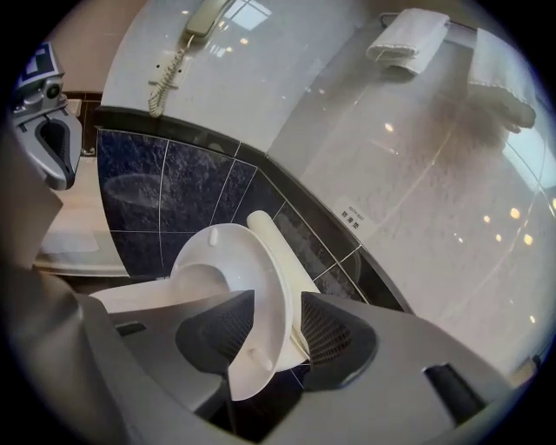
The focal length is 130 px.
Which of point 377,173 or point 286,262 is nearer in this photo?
point 377,173

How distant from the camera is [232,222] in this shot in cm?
67.4

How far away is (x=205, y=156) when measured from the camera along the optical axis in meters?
0.376

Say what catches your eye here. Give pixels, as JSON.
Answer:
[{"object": "white toilet seat", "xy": [261, 287]}]

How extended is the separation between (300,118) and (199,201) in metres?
0.490

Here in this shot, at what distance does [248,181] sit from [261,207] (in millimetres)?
152

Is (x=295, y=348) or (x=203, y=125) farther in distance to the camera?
(x=203, y=125)

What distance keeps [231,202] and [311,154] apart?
1.345 feet

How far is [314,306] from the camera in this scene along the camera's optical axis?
85 millimetres

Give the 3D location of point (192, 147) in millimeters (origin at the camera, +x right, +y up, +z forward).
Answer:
(-273, 250, 333)

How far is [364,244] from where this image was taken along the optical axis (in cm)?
24.3

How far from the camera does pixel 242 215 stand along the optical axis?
59.3 cm

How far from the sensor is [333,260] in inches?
11.40

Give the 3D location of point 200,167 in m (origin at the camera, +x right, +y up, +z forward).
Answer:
(-0.274, 0.207, 0.394)

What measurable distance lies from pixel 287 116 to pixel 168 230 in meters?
0.686

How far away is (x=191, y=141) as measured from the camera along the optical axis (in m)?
0.318

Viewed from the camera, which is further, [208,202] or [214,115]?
[208,202]

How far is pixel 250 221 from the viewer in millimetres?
391
